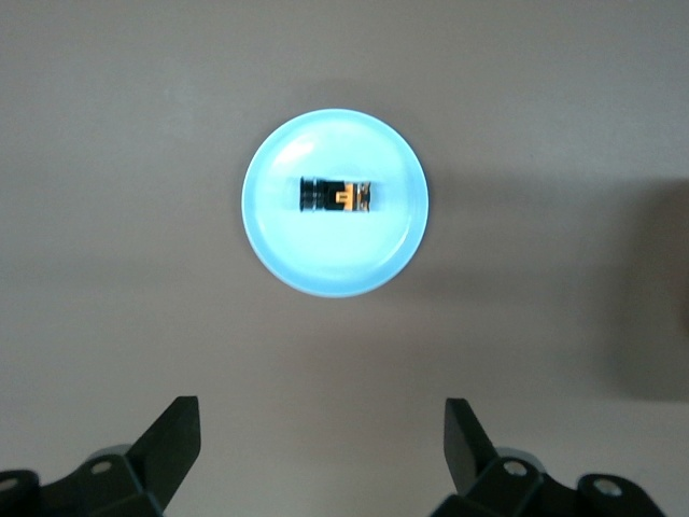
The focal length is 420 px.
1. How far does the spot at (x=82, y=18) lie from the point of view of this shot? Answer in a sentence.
That's 39 cm.
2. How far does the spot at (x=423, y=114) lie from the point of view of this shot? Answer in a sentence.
That's 41 cm.
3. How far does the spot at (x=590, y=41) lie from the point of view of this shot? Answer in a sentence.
That's 39 cm.
